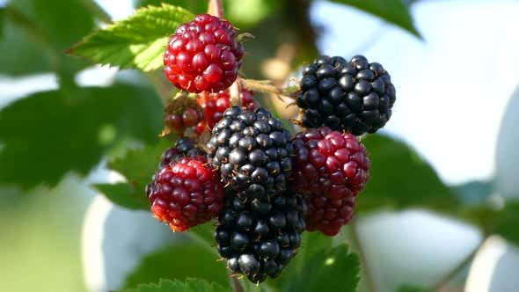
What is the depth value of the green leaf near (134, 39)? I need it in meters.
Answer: 0.226 meters
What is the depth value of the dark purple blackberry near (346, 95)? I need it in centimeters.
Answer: 22.3 centimeters
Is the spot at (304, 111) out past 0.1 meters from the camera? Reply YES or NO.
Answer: YES
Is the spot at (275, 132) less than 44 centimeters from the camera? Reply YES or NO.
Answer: YES
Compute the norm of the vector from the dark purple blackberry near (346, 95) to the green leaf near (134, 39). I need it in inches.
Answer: 1.9 inches
